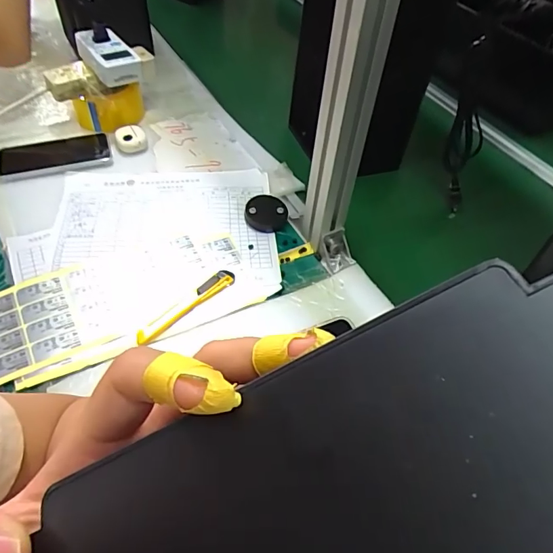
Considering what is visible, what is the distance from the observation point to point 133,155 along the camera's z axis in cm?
73.3

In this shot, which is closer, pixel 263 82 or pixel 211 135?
pixel 211 135

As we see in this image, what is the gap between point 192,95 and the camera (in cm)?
88.0

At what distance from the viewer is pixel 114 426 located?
13.9 centimetres

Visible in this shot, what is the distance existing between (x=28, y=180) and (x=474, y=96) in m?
0.80

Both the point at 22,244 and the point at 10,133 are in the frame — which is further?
the point at 10,133

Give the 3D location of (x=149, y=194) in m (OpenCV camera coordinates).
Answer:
(-0.186, -0.120, 0.677)

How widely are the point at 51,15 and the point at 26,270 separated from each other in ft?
2.58

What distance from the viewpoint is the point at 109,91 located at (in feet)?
2.41

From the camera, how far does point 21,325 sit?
51.9 centimetres

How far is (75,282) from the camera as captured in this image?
0.56m

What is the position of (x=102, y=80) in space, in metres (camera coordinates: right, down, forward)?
(-0.264, -0.297, 0.702)

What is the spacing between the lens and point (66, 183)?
26.31 inches

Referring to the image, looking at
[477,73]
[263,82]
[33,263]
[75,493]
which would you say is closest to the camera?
[75,493]

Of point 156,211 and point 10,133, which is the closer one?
point 156,211

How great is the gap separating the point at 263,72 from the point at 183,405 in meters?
1.50

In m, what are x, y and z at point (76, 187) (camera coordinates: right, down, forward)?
(-0.287, -0.128, 0.663)

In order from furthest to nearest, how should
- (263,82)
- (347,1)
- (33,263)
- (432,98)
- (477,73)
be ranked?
1. (263,82)
2. (477,73)
3. (432,98)
4. (33,263)
5. (347,1)

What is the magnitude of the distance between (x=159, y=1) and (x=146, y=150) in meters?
0.70

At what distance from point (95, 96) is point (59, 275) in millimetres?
331

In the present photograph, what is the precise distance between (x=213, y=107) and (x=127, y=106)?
150 mm

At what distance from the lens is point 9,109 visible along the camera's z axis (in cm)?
78.1

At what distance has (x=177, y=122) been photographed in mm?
797
